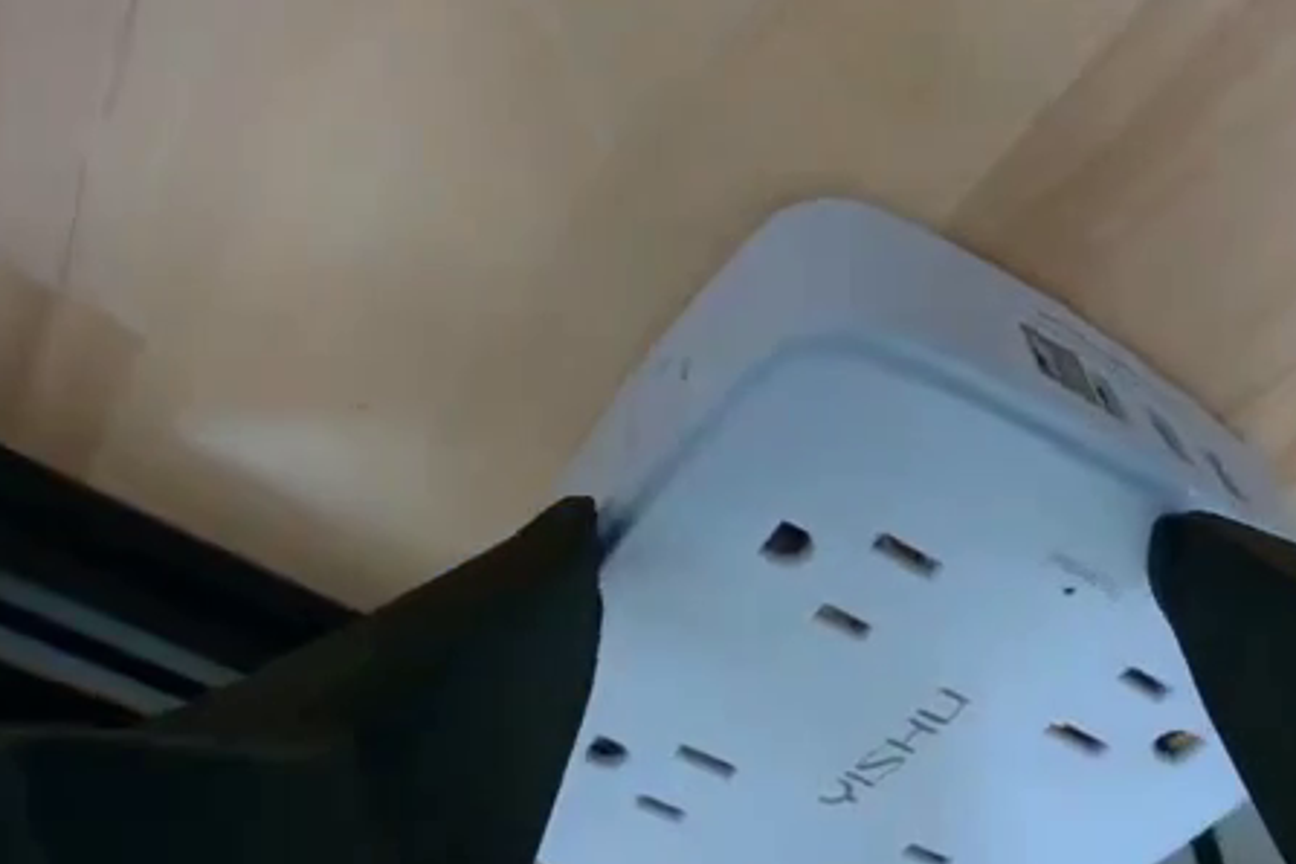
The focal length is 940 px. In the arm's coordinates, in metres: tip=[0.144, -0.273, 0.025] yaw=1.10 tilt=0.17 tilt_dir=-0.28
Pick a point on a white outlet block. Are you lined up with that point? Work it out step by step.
White outlet block: at (917, 630)
Spot straight below the gripper: (865, 540)
Offset right in the picture ~ 0.005 m
Offset up in the picture ~ -0.003 m
Picture right, in the arm's axes = (cos(yaw), sin(yaw)) = (cos(1.10), sin(1.10)) = (0.454, 0.891)
Picture up, in the arm's axes = (-sin(yaw), cos(yaw)) = (-0.891, 0.454)
Move = offset right * picture right + offset up * picture up = 0.005 * (0.454, 0.891) + (-0.003) * (-0.891, 0.454) = (0.005, 0.003) m
Goal = tip + move = (0.144, -0.273) + (0.005, 0.003) = (0.149, -0.270) m
Length of the move = sqrt(0.005**2 + 0.003**2) = 0.006 m
Lined up (within 0.02 m)? 0.006 < 0.02, so yes
